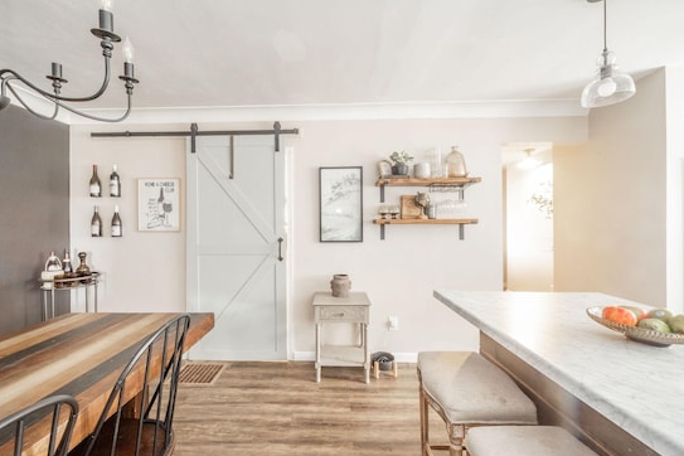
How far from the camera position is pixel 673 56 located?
2.40m

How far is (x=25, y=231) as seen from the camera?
9.08 ft

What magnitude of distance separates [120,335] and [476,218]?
2.98 meters

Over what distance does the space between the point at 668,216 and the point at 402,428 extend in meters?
2.42

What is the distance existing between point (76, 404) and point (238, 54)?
7.05ft

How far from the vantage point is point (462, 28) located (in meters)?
2.00

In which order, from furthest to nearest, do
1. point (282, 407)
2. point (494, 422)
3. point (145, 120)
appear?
1. point (145, 120)
2. point (282, 407)
3. point (494, 422)

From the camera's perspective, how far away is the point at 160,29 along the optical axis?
6.21 feet

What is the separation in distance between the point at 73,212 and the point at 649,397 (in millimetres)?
4242

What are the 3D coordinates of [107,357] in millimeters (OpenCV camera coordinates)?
(-907, 498, 1249)

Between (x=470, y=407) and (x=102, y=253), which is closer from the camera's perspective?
(x=470, y=407)

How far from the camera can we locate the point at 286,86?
275 centimetres

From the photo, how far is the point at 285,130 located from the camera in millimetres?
3208

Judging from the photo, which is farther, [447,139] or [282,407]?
[447,139]

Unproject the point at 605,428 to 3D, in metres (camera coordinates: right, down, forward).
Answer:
(0.83, 0.64, 1.12)

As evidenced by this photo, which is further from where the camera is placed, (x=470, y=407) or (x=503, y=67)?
(x=503, y=67)

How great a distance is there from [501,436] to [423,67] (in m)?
2.31

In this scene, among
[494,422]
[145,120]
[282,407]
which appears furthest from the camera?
[145,120]

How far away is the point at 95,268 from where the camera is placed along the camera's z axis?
327 centimetres

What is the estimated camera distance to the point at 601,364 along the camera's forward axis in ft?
3.26

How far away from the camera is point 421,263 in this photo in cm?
329

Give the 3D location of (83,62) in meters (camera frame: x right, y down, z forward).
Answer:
(-1.79, -1.15, 2.22)

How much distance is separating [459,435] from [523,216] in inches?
212
